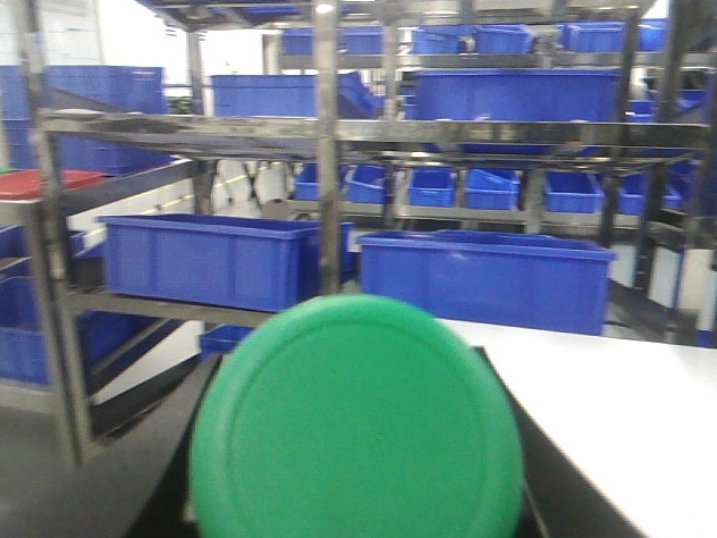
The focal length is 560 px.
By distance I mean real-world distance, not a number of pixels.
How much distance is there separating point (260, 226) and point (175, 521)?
4.662ft

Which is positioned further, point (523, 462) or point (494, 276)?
point (494, 276)

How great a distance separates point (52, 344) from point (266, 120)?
0.78m

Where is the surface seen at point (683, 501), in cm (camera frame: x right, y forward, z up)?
(33.0, 59.4, -23.5)

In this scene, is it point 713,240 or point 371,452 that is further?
point 713,240

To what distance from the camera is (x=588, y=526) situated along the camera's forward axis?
71mm

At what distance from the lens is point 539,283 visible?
1.03m

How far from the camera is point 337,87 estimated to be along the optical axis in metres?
1.02

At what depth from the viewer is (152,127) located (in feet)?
3.65

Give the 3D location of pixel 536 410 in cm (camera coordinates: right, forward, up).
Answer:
(22.8, 74.5, -18.2)

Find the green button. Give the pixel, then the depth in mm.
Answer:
[356, 423], 76 mm

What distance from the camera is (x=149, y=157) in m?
1.76

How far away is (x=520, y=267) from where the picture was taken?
3.382ft

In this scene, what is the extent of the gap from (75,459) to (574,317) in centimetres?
124.4

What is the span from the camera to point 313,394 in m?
0.08

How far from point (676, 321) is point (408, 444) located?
3.529ft

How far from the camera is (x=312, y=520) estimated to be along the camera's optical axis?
72mm

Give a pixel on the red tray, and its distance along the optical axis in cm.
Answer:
(16,185), 136.6 cm

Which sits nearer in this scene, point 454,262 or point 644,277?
point 454,262
